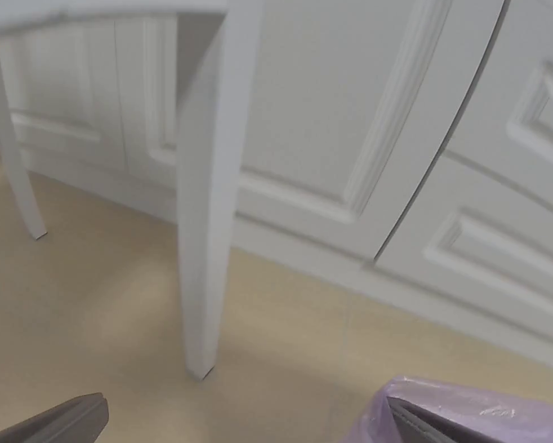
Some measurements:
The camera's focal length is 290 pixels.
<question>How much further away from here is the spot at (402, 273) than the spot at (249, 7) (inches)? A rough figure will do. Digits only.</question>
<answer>12</answer>
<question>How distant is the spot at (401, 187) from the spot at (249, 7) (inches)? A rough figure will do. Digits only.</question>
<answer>11</answer>
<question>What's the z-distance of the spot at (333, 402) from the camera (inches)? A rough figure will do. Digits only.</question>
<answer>13</answer>
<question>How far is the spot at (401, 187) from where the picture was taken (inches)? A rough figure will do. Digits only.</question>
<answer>13</answer>
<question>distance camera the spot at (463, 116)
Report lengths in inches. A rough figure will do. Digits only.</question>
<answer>11</answer>
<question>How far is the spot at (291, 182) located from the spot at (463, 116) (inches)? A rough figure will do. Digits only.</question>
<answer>8</answer>
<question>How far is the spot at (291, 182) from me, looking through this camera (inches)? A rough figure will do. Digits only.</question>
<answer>15</answer>
